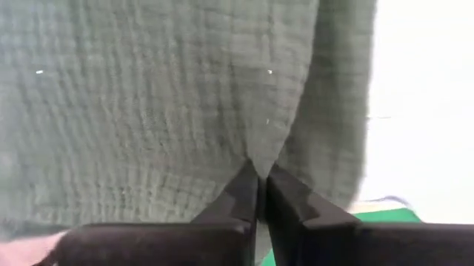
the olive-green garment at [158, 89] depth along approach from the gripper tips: 0.5 centimeters
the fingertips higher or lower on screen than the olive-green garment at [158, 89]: Lower
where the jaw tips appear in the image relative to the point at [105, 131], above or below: Below
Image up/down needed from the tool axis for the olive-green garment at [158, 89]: Up
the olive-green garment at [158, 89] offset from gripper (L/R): 4.3 centimeters left
